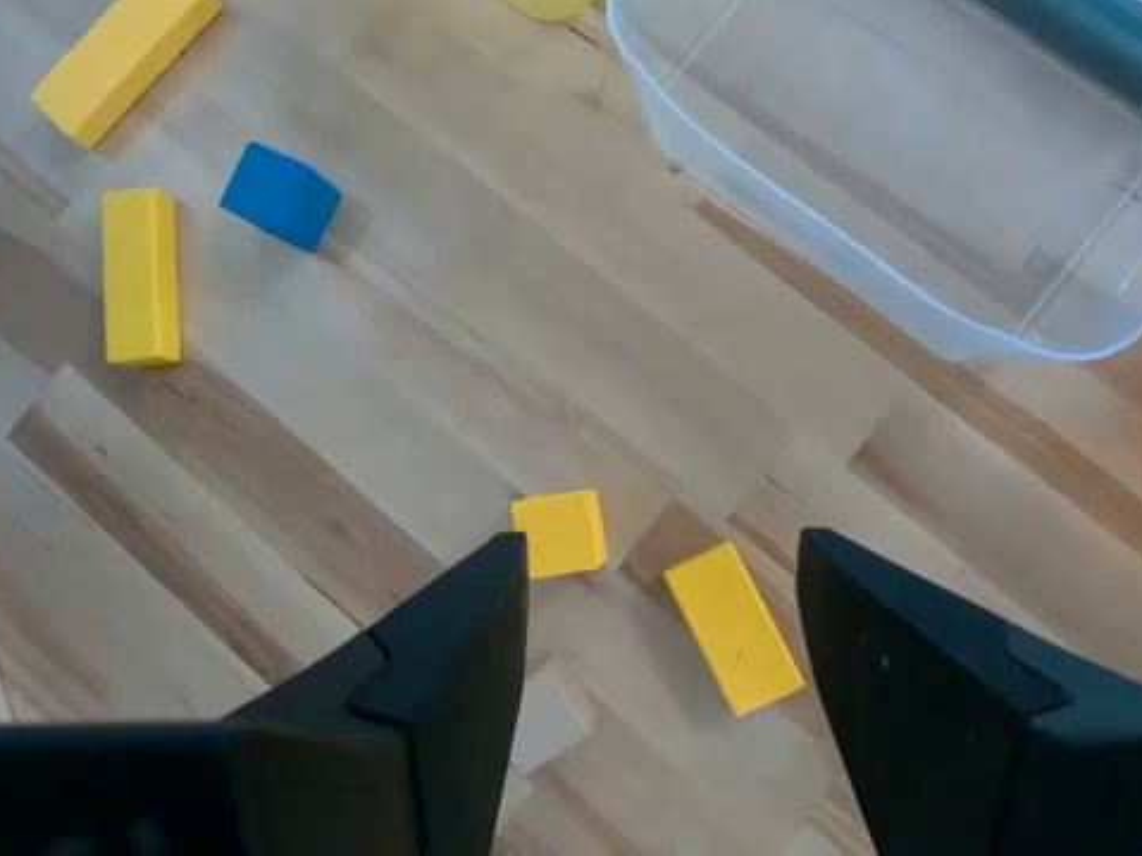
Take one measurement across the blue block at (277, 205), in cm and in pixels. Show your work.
True size: about 3.1 cm
Edge pixels: (265, 231), (299, 162)
Apparent size = sqrt((299 - 265)^2 + (231 - 162)^2) = 77 px
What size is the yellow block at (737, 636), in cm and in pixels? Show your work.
True size: about 6.2 cm
Edge pixels: (696, 555), (771, 701)
Apparent size = sqrt((771 - 696)^2 + (701 - 555)^2) = 164 px
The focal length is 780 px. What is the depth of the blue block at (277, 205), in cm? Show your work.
Depth = focal length * true size / apparent size = 780 * 3.1 / 77 = 31.4 cm
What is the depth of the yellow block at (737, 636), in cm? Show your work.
Depth = focal length * true size / apparent size = 780 * 6.2 / 164 = 29.5 cm
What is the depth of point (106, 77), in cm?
34.1
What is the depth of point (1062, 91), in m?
0.309
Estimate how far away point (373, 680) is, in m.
0.065
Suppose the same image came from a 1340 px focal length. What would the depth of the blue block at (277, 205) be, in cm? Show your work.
Depth = focal length * true size / apparent size = 1340 * 3.1 / 77 = 53.9 cm
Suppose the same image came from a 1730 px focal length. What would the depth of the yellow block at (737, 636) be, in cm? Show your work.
Depth = focal length * true size / apparent size = 1730 * 6.2 / 164 = 65.4 cm
